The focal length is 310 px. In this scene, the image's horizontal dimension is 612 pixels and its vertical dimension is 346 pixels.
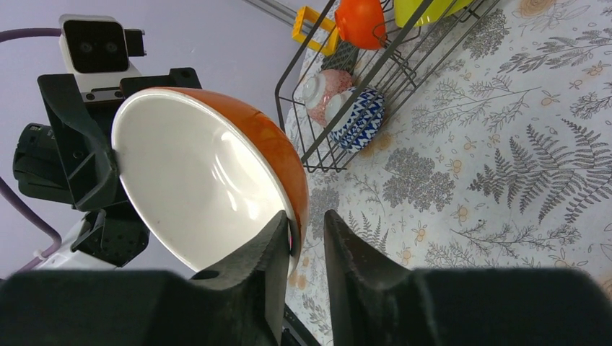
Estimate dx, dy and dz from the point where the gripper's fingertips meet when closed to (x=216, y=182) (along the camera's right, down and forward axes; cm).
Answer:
(-5.7, -1.5, 4.7)

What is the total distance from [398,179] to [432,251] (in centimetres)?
11.9

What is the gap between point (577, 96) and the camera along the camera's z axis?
28.9cm

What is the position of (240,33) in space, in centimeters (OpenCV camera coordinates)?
(-18.1, -38.0, 82.4)

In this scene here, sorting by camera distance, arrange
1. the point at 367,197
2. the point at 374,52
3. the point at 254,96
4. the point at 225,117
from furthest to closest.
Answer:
1. the point at 254,96
2. the point at 374,52
3. the point at 367,197
4. the point at 225,117

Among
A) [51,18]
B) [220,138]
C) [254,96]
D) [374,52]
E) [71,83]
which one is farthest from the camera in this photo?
[254,96]

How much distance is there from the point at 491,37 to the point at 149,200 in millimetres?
419

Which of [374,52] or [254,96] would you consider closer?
[374,52]

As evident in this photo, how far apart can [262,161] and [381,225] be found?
36.9 cm

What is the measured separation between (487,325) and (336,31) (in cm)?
75.3

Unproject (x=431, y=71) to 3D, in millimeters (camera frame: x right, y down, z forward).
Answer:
(177, -152, 450)

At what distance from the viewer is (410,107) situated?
47.1 centimetres

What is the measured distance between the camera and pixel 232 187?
19.5cm

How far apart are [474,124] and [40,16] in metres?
0.84

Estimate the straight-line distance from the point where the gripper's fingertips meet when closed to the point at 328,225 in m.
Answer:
0.03

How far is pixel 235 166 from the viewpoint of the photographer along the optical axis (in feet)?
0.61

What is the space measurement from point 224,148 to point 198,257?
7.0 cm

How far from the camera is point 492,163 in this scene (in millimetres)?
342

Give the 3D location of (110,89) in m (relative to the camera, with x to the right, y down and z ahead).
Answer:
(-0.165, -0.073, 0.257)

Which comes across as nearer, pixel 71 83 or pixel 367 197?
pixel 71 83

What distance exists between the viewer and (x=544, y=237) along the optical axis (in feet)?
0.93

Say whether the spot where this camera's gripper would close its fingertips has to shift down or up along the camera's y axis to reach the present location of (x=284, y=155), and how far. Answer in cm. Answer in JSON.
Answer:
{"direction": "up", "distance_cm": 2.8}

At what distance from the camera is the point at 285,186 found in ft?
0.42

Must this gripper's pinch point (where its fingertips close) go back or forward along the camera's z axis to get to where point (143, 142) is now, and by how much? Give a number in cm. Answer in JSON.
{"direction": "forward", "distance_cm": 2.5}

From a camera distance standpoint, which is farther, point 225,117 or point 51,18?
point 51,18

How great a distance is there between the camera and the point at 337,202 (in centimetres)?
56.9

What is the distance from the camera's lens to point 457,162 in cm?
38.1
